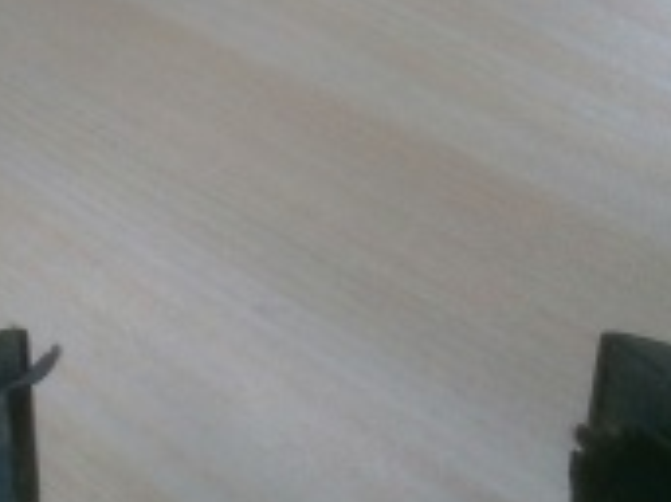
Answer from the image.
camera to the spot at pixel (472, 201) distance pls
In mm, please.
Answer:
approx. 160 millimetres
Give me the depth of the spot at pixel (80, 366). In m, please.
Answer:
approx. 0.141 metres
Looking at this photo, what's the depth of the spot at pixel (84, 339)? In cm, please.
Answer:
approx. 14.4 centimetres
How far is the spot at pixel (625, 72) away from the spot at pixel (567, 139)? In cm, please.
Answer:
approx. 2.1 centimetres
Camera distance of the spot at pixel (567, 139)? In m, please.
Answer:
approx. 0.168 metres
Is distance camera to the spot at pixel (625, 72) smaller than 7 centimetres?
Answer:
nope
